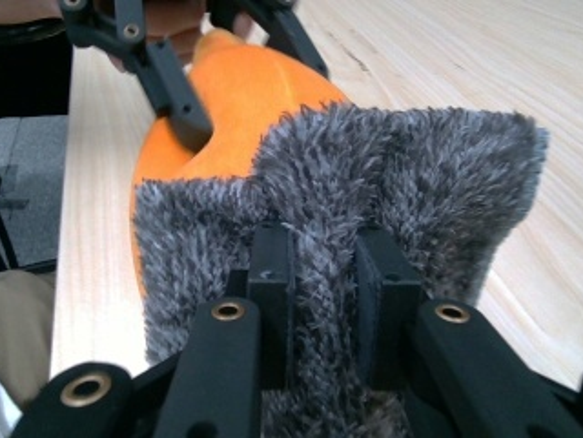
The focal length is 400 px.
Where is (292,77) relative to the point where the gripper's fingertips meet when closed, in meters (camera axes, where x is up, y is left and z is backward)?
(0.059, 0.004, -0.028)

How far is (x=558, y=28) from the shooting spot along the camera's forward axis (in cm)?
41.6

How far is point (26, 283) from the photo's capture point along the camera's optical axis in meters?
0.306

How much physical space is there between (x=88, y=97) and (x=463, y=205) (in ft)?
1.168

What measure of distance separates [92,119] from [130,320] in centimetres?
20.2

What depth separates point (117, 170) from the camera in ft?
0.919

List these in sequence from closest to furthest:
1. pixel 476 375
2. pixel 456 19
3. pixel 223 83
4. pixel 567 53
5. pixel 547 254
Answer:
pixel 476 375 < pixel 223 83 < pixel 547 254 < pixel 567 53 < pixel 456 19

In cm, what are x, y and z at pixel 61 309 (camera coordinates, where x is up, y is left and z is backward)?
(-4.8, 12.3, -20.5)

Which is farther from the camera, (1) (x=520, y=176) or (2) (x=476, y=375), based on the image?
(1) (x=520, y=176)

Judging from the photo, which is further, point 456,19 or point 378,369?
point 456,19

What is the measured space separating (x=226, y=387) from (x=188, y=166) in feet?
0.302

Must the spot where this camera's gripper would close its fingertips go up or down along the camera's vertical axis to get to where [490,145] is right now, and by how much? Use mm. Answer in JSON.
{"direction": "up", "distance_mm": 25}

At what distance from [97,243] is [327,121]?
0.198 metres

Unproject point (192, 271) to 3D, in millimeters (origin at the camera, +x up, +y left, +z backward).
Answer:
(-12, 23, -89)

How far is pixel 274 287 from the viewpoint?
0.231 feet

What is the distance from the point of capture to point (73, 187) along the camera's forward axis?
0.886ft

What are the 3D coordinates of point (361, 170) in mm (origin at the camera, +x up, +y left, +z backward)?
(11, -15, -88)

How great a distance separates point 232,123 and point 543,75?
33.8 cm

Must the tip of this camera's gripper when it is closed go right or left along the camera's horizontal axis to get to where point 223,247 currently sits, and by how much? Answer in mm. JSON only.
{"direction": "left", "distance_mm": 20}

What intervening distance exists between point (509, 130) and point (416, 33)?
373mm

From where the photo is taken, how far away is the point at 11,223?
1.182 meters

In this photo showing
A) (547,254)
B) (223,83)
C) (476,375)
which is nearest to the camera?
(476,375)

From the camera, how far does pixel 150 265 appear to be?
89mm

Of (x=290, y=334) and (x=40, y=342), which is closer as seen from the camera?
(x=290, y=334)

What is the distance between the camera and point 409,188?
91 mm

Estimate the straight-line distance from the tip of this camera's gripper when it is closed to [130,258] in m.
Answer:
0.152

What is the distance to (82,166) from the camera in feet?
0.932
